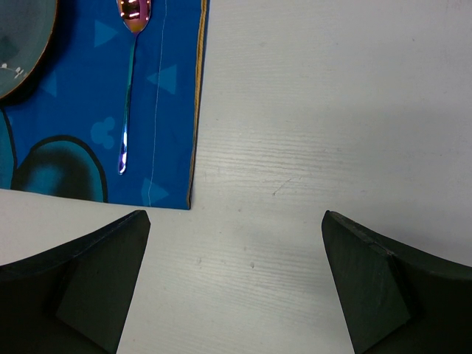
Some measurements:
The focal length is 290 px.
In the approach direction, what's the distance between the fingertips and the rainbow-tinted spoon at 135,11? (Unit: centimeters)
24.3 centimeters or so.

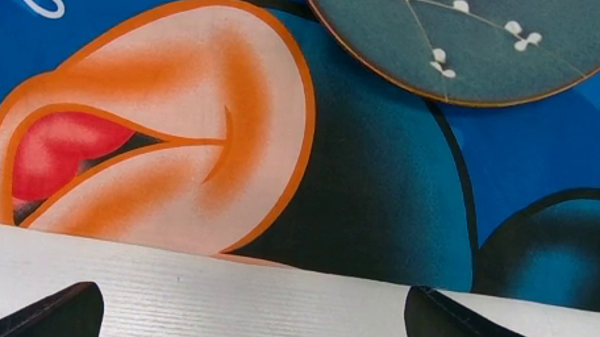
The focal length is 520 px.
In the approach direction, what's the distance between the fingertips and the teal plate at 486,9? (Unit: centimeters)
18.6 centimeters or so.

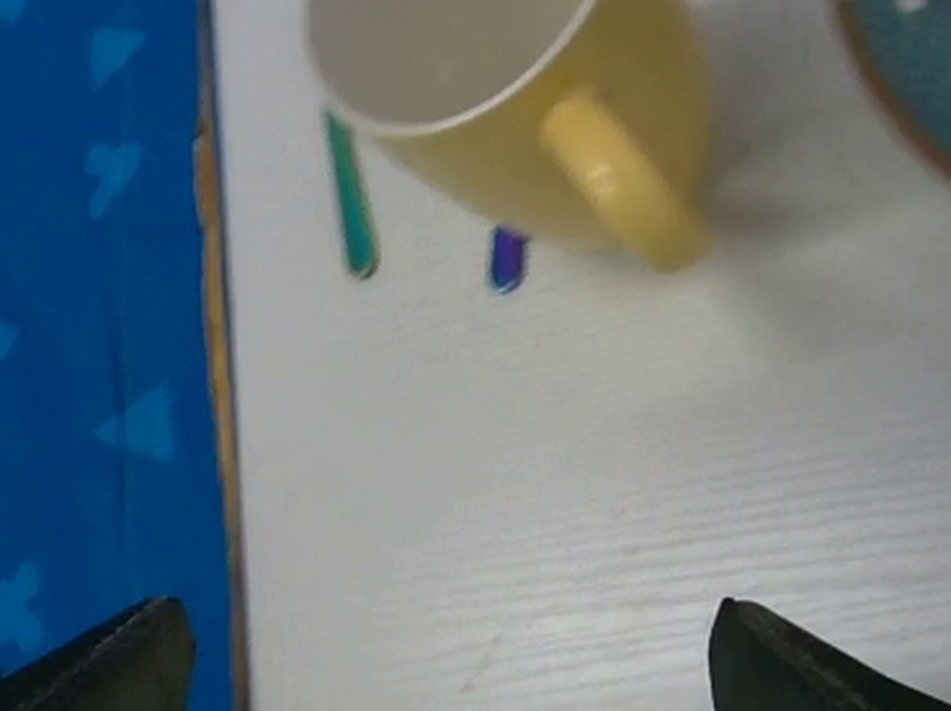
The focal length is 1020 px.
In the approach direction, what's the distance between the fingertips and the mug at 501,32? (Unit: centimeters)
18.5 centimeters or so.

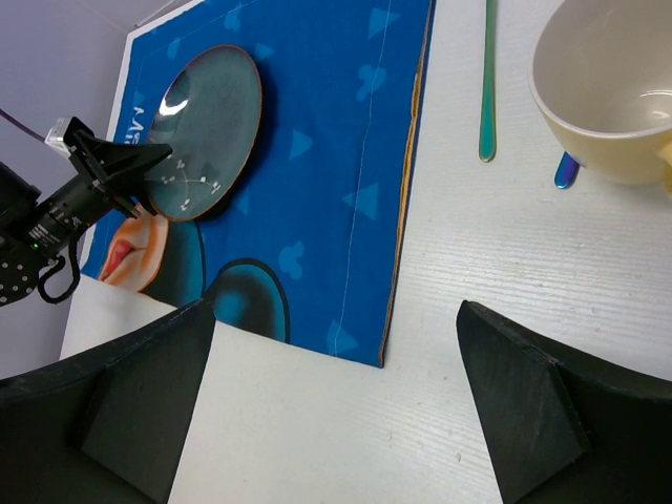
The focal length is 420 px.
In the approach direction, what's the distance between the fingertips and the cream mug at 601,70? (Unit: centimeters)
12.6 centimeters or so.

